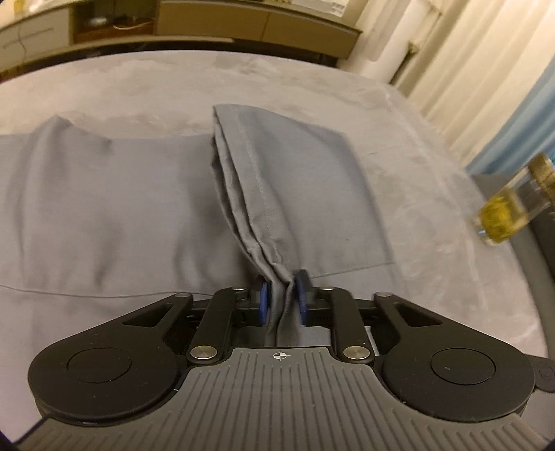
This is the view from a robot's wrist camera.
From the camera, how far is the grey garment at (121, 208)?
16.2 cm.

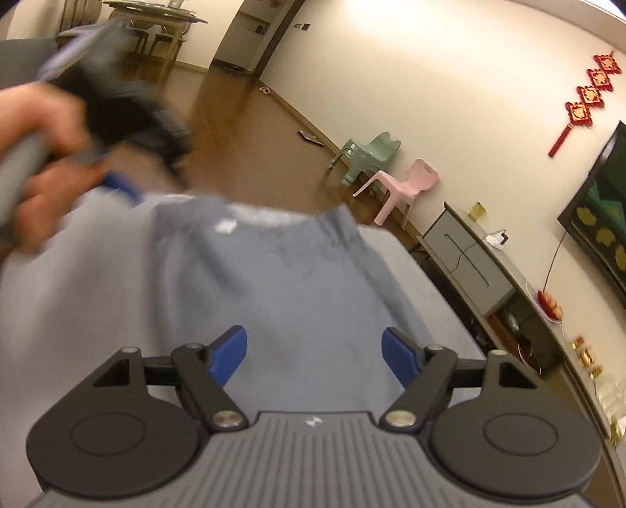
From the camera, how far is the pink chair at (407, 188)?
205.3 cm.

